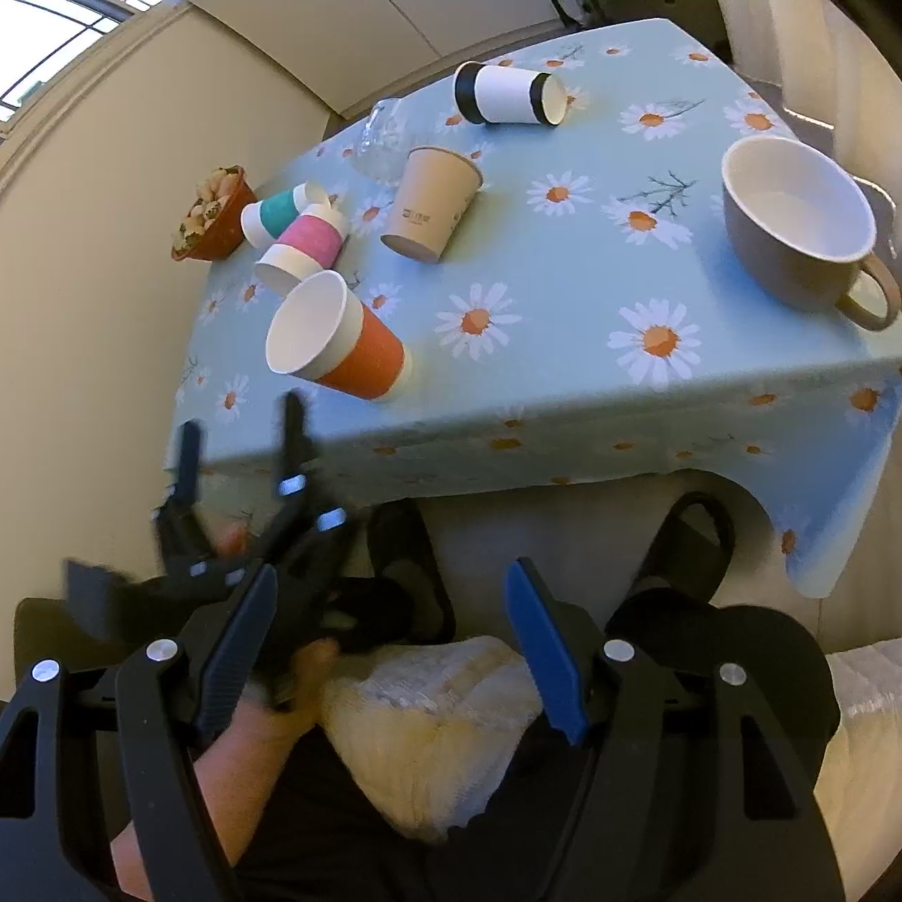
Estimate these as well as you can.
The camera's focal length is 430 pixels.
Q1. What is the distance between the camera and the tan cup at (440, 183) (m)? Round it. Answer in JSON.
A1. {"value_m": 0.28}

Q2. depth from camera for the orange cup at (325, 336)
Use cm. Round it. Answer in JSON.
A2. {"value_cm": 25}

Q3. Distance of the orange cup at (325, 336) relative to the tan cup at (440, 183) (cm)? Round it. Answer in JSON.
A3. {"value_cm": 16}

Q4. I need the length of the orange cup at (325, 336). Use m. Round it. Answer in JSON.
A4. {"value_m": 0.10}

